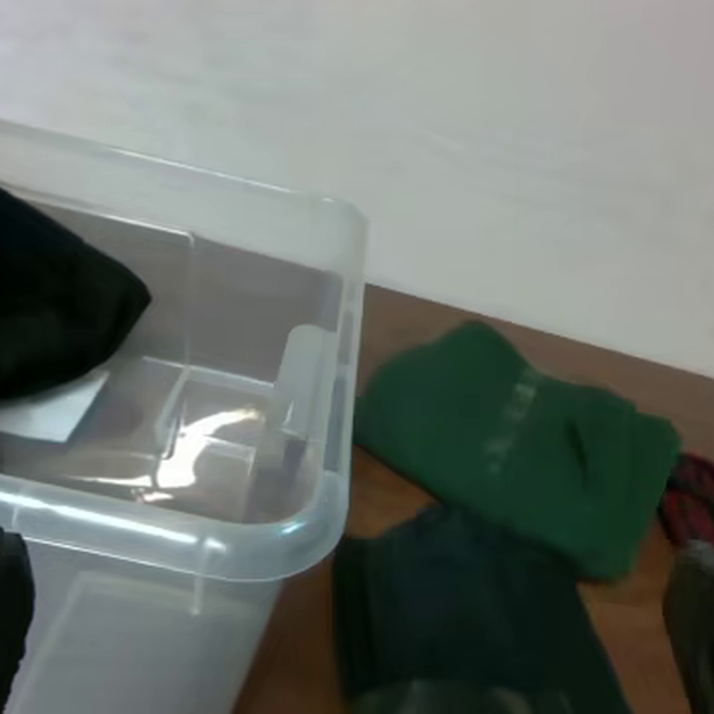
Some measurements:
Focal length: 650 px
### If you had to point to where the green garment @ column 526, row 447 isn't, would you point right or left of centre?
left

### Scanning this image right to left, as in Arabic, would you reach the container @ column 161, row 473 before or after the centre?
after

